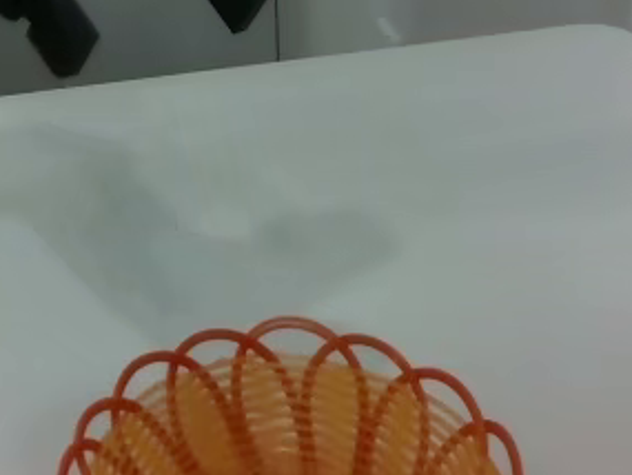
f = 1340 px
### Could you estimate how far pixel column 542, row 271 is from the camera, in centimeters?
roughly 62.0 centimeters

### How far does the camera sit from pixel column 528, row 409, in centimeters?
roughly 53.1 centimeters

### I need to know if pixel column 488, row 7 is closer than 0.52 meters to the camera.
no

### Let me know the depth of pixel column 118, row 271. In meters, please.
roughly 0.610 meters

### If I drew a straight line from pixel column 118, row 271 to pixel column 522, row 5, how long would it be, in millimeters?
roughly 549 millimeters

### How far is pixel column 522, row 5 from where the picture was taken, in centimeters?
roughly 105.8 centimeters

